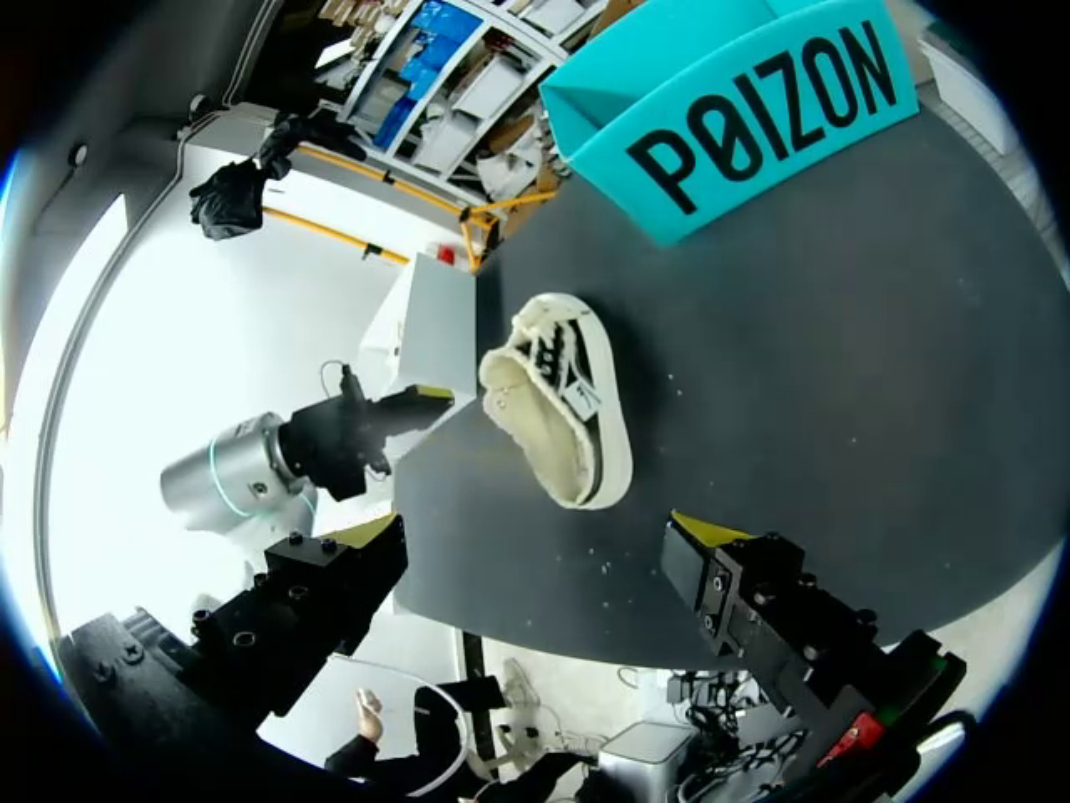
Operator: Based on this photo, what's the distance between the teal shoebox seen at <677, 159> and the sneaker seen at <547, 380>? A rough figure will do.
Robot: 23 cm
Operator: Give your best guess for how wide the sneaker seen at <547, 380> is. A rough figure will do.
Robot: 13 cm
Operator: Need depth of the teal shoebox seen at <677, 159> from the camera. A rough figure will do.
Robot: 24 cm
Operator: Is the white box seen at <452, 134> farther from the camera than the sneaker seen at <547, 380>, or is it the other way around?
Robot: the white box
